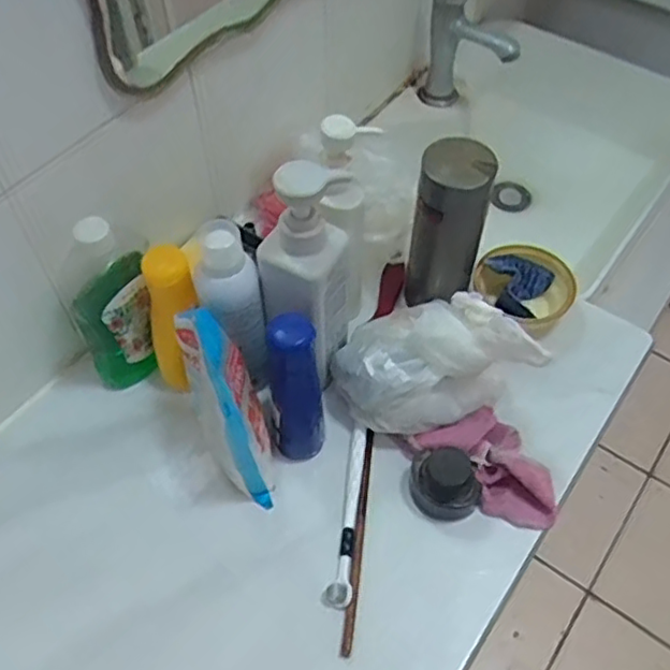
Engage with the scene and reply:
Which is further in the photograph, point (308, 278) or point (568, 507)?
point (568, 507)

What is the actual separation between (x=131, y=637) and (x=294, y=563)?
0.150 m

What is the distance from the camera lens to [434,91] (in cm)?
97.6

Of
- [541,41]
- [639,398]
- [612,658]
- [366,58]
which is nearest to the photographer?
[366,58]

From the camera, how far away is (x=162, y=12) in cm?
221.9

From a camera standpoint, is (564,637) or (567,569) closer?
(564,637)

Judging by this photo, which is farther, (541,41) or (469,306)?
(541,41)

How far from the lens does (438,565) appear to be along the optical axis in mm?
576

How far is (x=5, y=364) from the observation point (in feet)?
2.071

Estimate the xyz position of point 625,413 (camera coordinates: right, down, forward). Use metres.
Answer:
(0.679, 0.185, 1.621)

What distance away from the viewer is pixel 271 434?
0.612m

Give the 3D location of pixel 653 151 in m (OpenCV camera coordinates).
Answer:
(0.465, -0.267, 1.012)

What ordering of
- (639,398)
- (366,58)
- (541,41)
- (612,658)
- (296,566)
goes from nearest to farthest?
(296,566) → (366,58) → (541,41) → (612,658) → (639,398)

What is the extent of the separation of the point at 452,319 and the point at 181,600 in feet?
1.102

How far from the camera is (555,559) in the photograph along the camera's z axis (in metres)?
1.529

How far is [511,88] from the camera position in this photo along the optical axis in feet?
3.697

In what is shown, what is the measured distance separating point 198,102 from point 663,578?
4.399 ft

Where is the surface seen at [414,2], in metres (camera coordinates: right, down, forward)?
(0.105, -0.438, 0.913)

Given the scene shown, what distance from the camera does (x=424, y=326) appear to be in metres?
0.599

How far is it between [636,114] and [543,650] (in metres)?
0.974

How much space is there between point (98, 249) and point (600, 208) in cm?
96.2

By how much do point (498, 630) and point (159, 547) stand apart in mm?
946

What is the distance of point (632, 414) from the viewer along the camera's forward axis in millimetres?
1621
